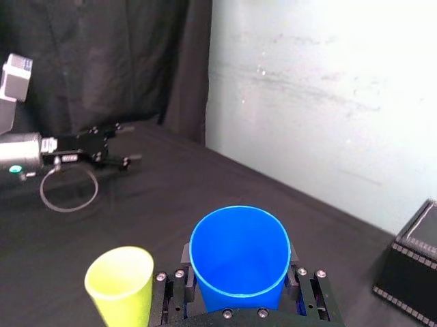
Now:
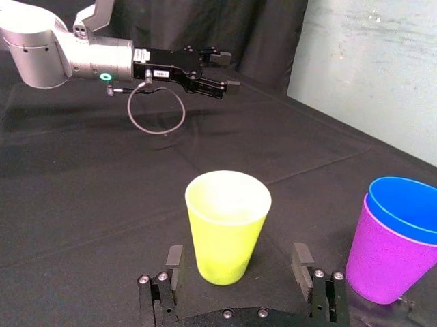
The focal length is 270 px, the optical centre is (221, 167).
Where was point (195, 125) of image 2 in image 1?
[112, 190]
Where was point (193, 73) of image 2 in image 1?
[98, 155]
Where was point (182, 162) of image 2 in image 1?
[99, 231]
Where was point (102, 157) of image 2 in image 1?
[21, 240]
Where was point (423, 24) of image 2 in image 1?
[293, 77]
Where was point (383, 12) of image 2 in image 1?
[266, 67]
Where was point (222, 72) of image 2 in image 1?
[141, 126]
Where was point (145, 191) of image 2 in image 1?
[64, 267]
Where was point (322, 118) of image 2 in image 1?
[226, 163]
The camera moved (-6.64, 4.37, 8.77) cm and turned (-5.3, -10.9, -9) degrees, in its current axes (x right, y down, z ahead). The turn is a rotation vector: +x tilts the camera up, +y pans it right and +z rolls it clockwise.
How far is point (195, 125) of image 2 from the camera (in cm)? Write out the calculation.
Same point in image 1: (112, 190)
Lens distortion: small
Corrected for the turn = (112, 190) rotated by (5.3, 10.9, 9) degrees = (168, 152)
Disparity in x = 168 − 195 = -27 px
Pixels from centre = 168 − 221 = -53 px
Depth = (focal length × move right − pixels from centre × move ahead) / disparity = (270 × (-6.64) − (-53) × 8.77) / (-27) = (-1792.8 − (-464.81)) / (-27) = -1327.99 / (-27) = 49.2 cm
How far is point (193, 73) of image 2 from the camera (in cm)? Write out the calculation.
Same point in image 1: (98, 155)
Lens distortion: small
Corrected for the turn = (98, 155) rotated by (5.3, 10.9, 9) degrees = (160, 117)
Disparity in y = 117 − 73 = 44 px
Pixels from centre = 117 − 167 = -50 px
Depth = (focal length × move down − pixels from centre × move ahead) / disparity = (270 × 4.37 − (-50) × 8.77) / 44 = (1179.9 − (-438.5)) / 44 = 1618.4 / 44 = 36.8 cm
